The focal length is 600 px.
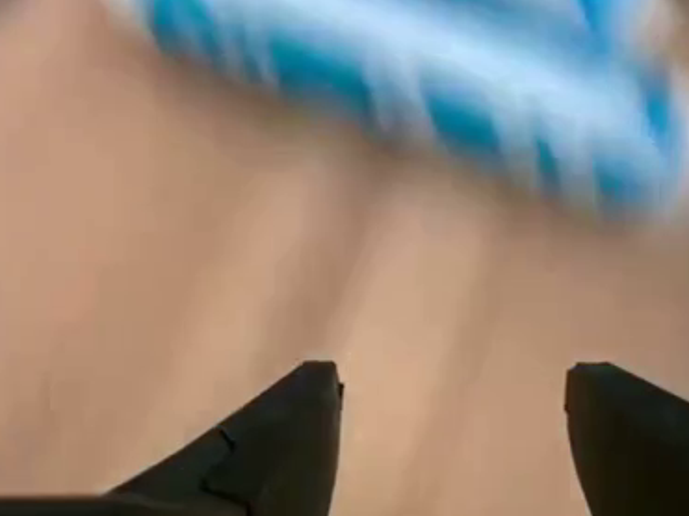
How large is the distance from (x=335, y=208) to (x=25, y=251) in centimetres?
9.9

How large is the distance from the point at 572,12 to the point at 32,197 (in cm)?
20.4

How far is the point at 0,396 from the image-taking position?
17.9cm

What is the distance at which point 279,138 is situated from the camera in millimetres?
220

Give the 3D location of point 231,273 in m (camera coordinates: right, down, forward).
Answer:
(-0.036, 0.005, 0.201)

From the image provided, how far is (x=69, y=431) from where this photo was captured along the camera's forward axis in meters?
0.178

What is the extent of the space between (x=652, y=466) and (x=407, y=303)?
5.33 inches

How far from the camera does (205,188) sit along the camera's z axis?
210 millimetres

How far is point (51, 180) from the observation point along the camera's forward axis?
0.203 meters

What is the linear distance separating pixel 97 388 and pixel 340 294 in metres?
0.079

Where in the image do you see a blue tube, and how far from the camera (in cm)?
[429,45], 21.6 cm

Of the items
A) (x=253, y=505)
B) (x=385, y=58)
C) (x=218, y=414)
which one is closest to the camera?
(x=253, y=505)

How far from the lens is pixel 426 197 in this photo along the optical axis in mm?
220

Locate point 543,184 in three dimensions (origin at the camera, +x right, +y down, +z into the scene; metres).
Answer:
(0.077, -0.028, 0.229)

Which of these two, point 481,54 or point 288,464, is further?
point 481,54

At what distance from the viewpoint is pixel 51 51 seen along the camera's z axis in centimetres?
21.9

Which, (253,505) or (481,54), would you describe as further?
(481,54)

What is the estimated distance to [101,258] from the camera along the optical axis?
7.74 inches
